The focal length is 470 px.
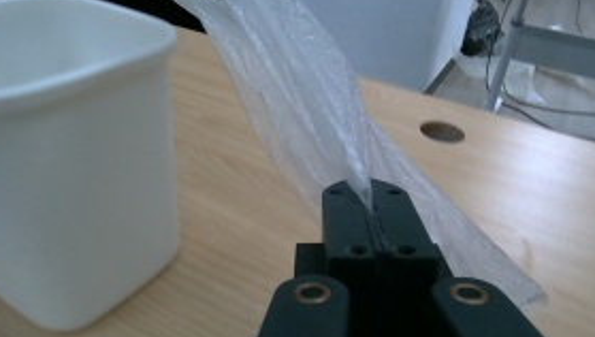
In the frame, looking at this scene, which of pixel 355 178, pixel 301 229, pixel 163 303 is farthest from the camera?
pixel 301 229

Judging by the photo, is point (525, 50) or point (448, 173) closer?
point (448, 173)

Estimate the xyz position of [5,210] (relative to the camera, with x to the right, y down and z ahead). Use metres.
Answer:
(-0.131, 0.019, 0.214)

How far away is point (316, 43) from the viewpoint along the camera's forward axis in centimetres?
15.5

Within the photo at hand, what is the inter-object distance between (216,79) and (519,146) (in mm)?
361

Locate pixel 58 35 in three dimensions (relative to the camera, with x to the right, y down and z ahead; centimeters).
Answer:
(-14.7, -8.2, 29.6)

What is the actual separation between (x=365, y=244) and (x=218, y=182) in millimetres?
336

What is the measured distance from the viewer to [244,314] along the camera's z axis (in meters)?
0.290

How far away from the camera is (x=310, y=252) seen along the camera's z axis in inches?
3.54

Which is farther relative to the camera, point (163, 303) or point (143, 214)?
point (163, 303)

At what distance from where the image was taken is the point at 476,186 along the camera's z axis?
422 mm

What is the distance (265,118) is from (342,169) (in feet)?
0.123

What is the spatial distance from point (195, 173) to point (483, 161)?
28.2 cm

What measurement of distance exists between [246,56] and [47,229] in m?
0.142

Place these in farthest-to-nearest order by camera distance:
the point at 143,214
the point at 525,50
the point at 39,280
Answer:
the point at 525,50, the point at 143,214, the point at 39,280

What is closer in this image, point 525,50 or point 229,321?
point 229,321

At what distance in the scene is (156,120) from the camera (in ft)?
0.817

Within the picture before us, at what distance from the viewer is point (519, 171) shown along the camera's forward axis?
449 millimetres

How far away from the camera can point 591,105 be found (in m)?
2.032

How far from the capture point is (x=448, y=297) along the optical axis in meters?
0.067

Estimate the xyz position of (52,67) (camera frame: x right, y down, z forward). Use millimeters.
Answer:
(-154, -64, 302)

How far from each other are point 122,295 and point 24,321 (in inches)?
2.31

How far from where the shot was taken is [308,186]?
128 millimetres
